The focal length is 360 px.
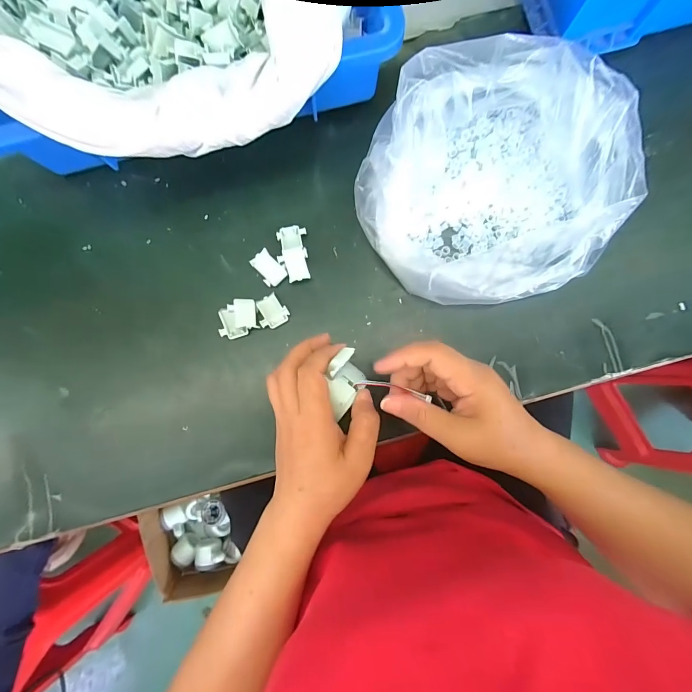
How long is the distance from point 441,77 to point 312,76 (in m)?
0.105

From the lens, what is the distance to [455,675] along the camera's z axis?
173 millimetres

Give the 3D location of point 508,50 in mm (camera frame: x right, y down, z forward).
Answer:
(128, -232, 281)

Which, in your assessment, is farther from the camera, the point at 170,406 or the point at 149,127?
the point at 170,406

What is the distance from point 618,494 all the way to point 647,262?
0.837 feet

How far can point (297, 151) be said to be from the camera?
37.6 centimetres

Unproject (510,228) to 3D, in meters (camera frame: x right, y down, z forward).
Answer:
(0.167, -0.119, 0.362)

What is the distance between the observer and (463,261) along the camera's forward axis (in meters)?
0.352

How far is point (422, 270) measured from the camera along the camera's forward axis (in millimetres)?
334

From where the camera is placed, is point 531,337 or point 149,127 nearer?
point 149,127

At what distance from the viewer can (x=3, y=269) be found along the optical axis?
364 mm

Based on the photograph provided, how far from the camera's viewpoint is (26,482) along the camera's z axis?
1.117ft

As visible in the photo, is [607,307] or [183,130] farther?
[607,307]

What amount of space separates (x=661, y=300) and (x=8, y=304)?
67.2 centimetres

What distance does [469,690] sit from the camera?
167 millimetres

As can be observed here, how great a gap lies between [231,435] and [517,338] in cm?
29.9

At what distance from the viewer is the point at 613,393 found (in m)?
0.948

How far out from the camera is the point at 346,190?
14.76 inches

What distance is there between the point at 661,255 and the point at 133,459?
0.578m

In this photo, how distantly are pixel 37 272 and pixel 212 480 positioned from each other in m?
0.278

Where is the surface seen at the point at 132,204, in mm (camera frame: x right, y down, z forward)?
(-222, -147, 371)

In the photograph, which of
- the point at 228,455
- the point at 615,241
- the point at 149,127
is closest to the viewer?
the point at 149,127

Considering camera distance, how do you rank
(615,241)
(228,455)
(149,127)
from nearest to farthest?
(149,127)
(228,455)
(615,241)
